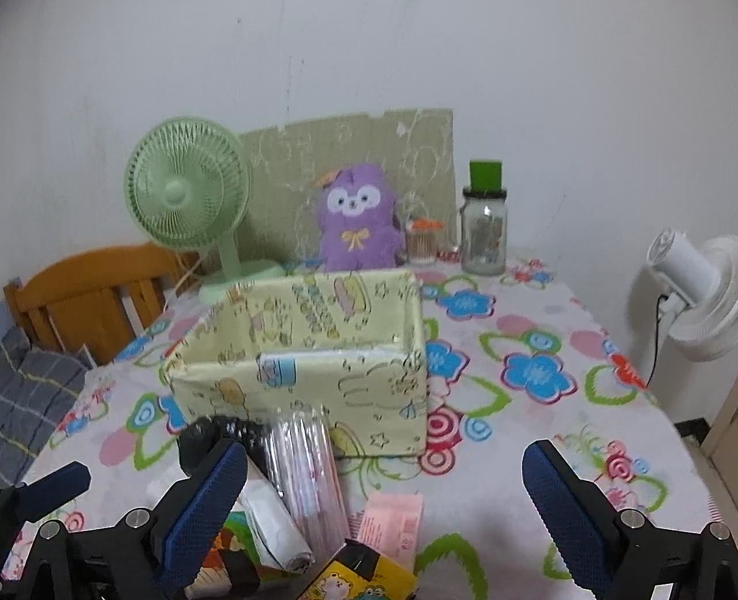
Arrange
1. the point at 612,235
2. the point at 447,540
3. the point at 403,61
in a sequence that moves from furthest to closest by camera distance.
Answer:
the point at 612,235 → the point at 403,61 → the point at 447,540

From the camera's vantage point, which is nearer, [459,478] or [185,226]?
[459,478]

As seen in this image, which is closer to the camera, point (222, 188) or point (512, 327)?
point (512, 327)

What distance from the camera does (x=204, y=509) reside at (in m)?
0.07

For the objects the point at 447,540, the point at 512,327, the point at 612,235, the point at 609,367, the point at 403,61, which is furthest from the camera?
the point at 612,235

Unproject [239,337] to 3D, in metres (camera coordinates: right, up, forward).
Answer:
(-0.137, -0.036, 0.355)

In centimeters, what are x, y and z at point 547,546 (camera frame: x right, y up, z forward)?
(11.7, -15.7, 16.8)

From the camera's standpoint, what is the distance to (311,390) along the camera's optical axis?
0.23 meters

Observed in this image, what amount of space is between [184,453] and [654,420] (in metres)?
0.41

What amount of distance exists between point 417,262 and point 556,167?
34.8 cm

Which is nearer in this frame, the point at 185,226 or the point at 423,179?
the point at 185,226

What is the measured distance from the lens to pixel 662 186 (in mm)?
569

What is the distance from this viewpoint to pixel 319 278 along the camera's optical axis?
1.176 ft

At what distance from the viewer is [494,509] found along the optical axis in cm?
20.5

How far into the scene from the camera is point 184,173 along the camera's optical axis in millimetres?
442

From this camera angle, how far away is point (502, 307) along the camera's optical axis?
0.46m

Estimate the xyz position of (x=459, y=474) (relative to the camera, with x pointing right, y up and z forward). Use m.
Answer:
(0.068, -0.130, 0.238)

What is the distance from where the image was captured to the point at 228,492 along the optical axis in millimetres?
90

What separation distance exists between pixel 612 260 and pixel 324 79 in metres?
0.71

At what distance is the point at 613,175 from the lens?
1.923 ft

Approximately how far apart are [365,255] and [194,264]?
416mm

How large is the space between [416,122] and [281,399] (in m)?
0.56

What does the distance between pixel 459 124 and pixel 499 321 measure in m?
0.39
